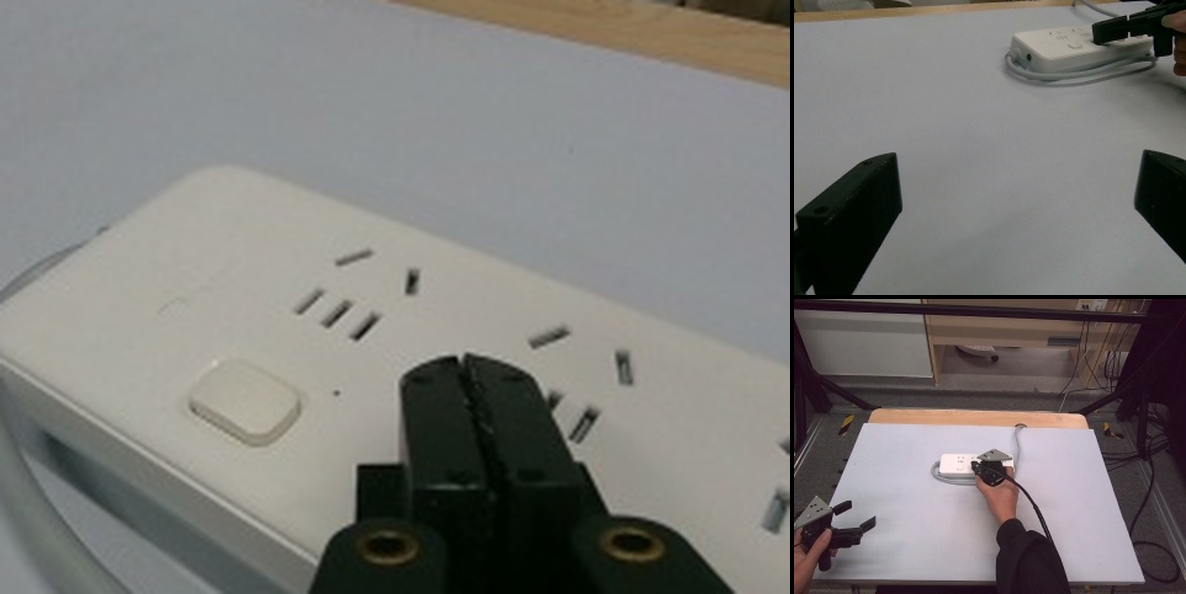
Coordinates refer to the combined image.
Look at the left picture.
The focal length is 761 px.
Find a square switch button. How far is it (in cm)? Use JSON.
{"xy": [243, 392], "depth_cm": 12.2}
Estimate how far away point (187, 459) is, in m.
0.118
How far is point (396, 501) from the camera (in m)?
0.086
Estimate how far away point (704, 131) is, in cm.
22.0
